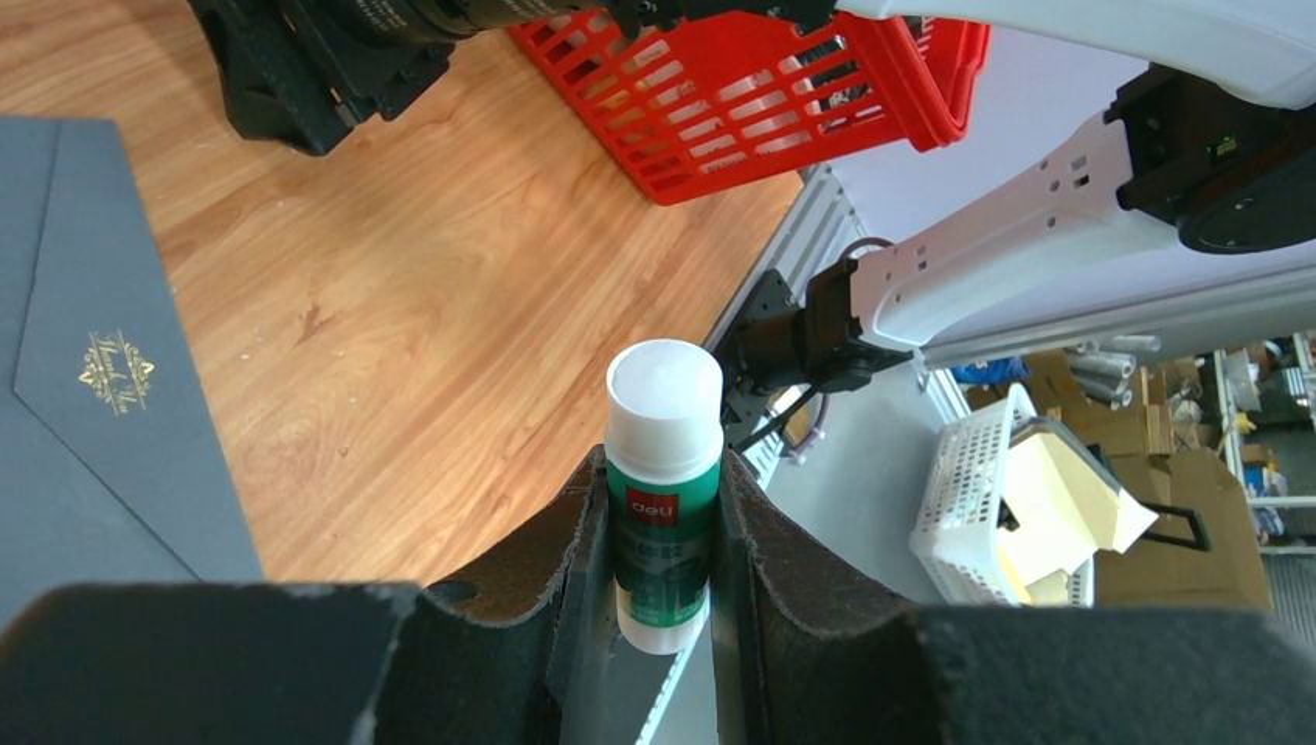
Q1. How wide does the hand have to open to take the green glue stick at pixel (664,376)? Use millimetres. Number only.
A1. 17

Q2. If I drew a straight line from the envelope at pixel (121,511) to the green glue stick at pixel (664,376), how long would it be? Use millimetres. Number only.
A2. 291

